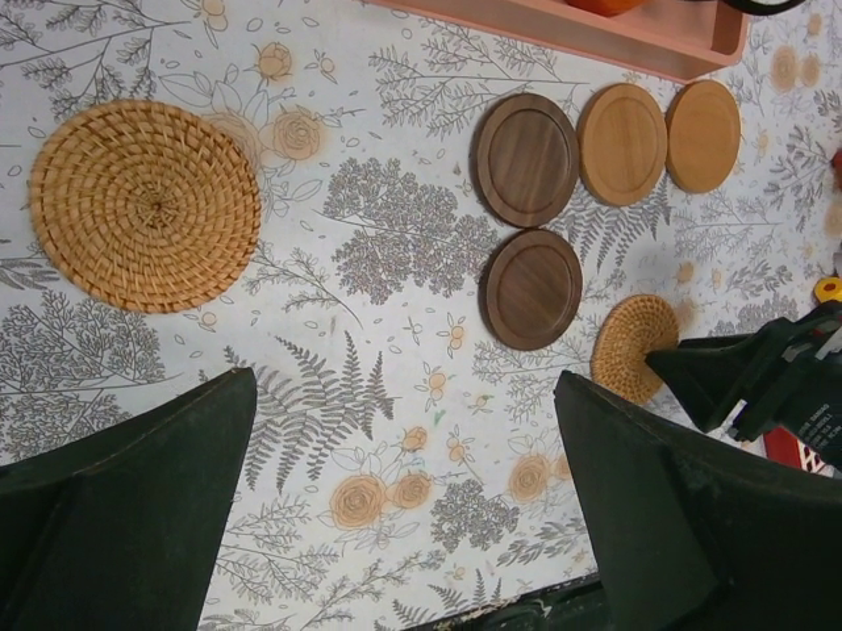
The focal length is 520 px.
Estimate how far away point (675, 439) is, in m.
0.093
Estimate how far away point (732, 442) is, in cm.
52.9
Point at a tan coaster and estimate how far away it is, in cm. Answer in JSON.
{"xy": [703, 117], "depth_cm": 42.1}
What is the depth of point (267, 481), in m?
0.322
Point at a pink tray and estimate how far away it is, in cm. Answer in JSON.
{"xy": [676, 40], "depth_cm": 37.9}
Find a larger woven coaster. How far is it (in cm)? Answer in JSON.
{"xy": [145, 196], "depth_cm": 26.1}
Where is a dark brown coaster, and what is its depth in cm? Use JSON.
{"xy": [524, 143], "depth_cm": 35.1}
